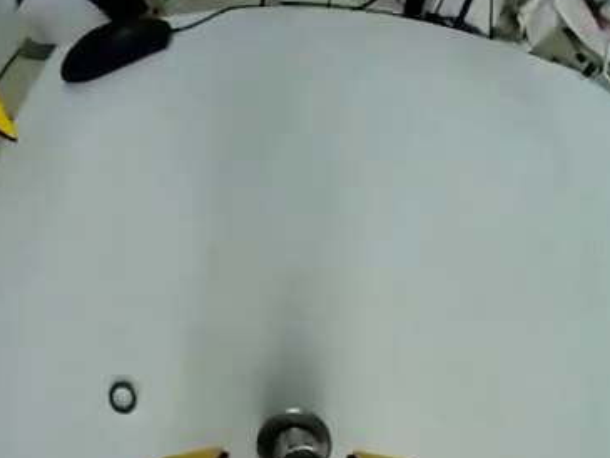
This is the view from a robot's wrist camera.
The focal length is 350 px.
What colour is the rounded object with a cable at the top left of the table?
Black
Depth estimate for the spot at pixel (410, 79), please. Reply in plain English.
Looking through the camera, the spot at pixel (410, 79) is about 280 mm away.
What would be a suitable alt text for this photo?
A gripper's view of a mostly empty pale tabletop with a small dark ring, an upright metallic part and a dark corded object.
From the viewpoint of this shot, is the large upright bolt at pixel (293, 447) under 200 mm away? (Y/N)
Y
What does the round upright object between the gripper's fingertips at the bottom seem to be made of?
It seems to be made of shiny metal.
